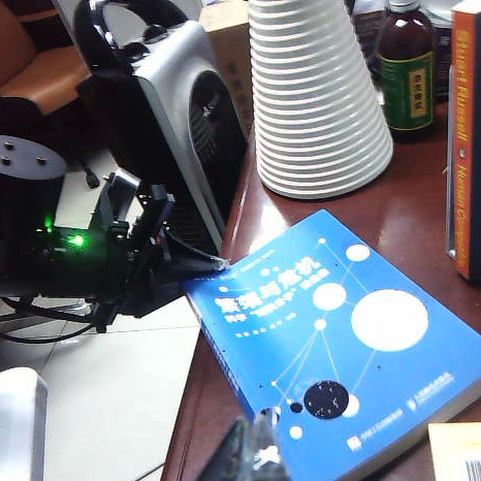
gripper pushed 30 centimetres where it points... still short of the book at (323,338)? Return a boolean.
False
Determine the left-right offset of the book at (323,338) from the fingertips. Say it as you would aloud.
Right by three centimetres.
